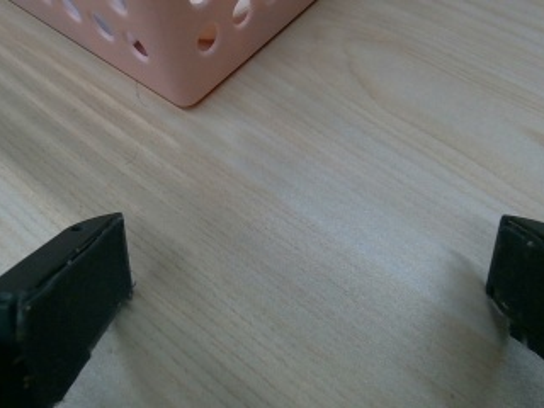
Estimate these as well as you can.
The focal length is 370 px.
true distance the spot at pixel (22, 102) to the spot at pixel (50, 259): 132 mm
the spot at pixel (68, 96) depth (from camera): 166 mm
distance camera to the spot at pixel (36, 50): 181 mm
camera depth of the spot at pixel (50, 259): 69 mm
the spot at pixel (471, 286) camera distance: 120 mm
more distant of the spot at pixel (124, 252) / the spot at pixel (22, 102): the spot at pixel (22, 102)
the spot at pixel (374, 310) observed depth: 118 mm
